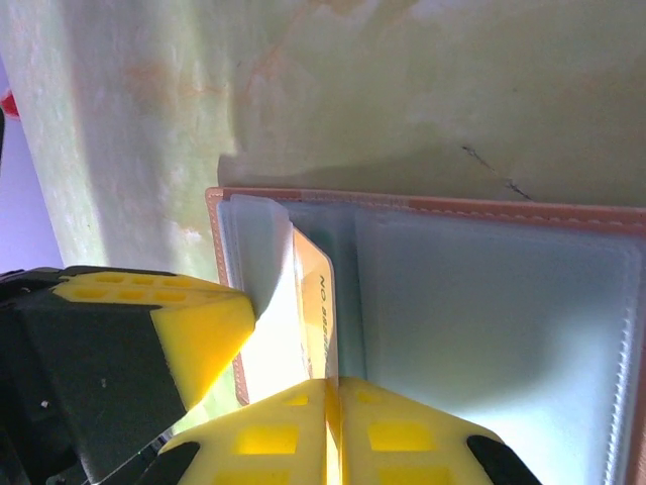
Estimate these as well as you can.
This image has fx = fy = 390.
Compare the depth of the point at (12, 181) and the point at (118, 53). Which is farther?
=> the point at (12, 181)
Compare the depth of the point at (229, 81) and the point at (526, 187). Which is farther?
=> the point at (229, 81)
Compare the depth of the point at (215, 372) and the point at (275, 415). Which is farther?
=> the point at (215, 372)
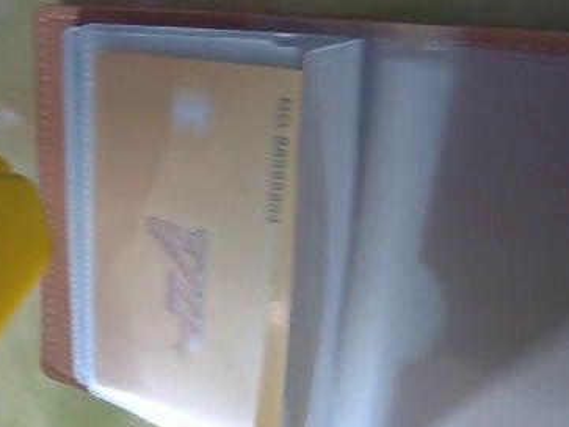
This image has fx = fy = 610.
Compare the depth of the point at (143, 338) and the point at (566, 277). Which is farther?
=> the point at (143, 338)
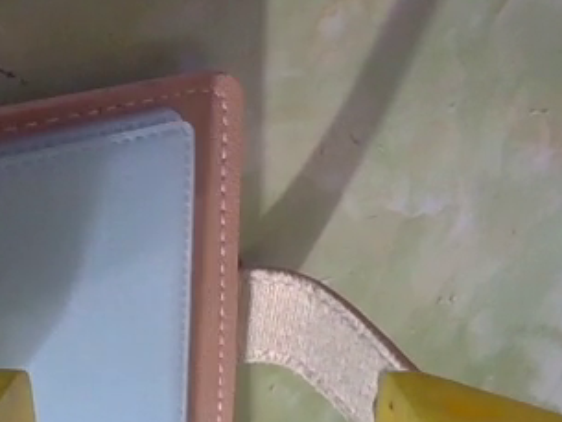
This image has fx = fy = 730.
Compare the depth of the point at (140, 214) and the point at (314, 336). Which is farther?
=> the point at (314, 336)
